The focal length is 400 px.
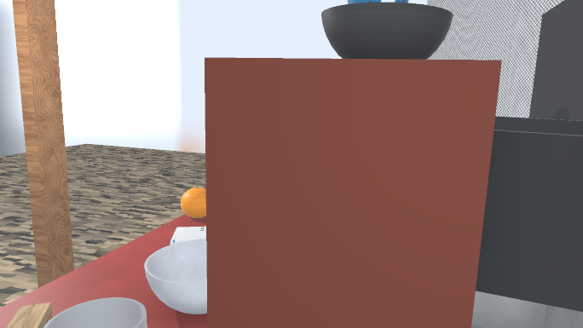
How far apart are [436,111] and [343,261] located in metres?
0.13

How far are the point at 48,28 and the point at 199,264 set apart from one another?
1.46 metres

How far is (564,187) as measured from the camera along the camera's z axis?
254mm

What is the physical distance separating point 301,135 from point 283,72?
4.9 centimetres

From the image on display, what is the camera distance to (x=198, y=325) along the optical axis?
56.3 centimetres

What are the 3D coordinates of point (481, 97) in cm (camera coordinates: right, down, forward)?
(12.2, -4.3, 24.6)

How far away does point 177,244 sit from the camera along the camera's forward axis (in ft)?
2.19

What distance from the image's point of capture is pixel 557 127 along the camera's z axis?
1.475ft

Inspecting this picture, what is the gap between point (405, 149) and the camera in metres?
0.27

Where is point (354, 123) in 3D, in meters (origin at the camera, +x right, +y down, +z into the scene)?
(0.046, -0.030, 0.285)

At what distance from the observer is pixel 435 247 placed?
0.27m

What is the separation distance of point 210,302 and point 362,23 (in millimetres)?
276

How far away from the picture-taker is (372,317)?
30.3 centimetres

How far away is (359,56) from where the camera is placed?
334 millimetres
